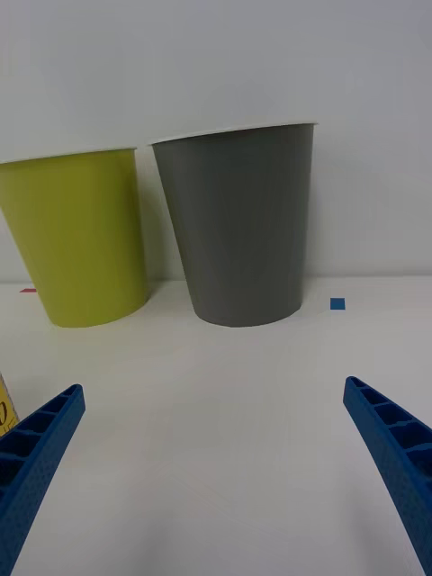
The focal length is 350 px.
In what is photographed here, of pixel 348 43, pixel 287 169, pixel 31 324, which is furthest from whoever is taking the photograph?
pixel 31 324

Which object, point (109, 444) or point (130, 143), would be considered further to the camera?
point (130, 143)

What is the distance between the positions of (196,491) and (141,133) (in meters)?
0.509

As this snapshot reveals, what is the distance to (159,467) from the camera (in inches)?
10.26

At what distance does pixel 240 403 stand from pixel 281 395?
0.124 feet

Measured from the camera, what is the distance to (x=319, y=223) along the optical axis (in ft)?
1.820

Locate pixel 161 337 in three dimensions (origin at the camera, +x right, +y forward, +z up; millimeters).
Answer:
(-68, 449, -61)

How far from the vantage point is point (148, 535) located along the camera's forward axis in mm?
214

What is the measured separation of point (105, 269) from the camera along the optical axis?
480mm

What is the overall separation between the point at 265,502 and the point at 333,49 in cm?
52.6

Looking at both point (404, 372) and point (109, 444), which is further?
point (404, 372)

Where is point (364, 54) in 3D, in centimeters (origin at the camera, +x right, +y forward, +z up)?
(19.6, 45.6, 30.6)

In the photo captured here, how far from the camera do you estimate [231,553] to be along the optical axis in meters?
0.199

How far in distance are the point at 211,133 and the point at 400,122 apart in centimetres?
29.5

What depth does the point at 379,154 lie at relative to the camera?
0.498 m

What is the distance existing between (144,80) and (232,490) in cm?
54.5

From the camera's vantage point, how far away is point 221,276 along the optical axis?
1.403 ft

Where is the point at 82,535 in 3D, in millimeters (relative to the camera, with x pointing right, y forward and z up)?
(-83, 218, -154)

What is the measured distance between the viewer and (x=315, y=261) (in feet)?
1.905

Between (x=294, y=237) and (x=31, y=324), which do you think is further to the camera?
(x=31, y=324)

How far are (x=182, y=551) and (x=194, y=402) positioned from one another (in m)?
0.130

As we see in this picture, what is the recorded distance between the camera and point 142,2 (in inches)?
19.10

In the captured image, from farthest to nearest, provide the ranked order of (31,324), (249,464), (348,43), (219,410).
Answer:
1. (31,324)
2. (348,43)
3. (219,410)
4. (249,464)
